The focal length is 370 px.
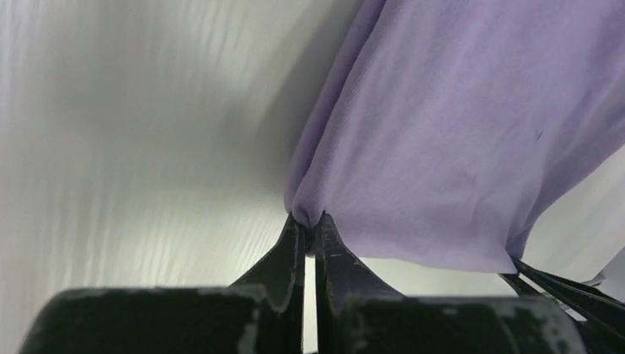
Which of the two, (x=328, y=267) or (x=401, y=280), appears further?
(x=401, y=280)

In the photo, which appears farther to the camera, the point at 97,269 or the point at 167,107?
the point at 97,269

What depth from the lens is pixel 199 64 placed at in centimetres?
11.2

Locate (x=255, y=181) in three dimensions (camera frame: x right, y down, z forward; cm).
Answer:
(-2.3, 0.2, 14.9)

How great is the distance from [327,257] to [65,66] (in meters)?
0.086

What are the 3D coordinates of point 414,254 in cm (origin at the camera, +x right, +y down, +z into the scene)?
(5.9, 4.5, 21.0)

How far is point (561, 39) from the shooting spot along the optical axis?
7.38 inches

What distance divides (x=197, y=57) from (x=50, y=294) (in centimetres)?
10.3

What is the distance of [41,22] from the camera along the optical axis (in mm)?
89

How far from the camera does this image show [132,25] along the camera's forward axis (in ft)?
0.323

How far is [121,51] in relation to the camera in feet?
0.331

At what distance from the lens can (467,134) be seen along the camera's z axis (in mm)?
186

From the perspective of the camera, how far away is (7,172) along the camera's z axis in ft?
0.344

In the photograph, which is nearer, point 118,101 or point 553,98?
point 118,101

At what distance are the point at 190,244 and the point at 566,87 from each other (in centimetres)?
22.2

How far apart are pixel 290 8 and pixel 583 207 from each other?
15.58 inches

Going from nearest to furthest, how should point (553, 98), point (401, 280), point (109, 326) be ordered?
point (109, 326) < point (553, 98) < point (401, 280)

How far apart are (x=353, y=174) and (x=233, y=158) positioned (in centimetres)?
5.2

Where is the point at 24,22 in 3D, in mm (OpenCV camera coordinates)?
(-69, -37, 88)

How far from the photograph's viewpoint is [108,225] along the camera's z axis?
13.0 centimetres

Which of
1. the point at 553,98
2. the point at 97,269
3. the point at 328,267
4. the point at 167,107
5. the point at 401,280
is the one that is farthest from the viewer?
the point at 401,280

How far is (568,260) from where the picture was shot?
465 millimetres

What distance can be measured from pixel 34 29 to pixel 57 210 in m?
0.057
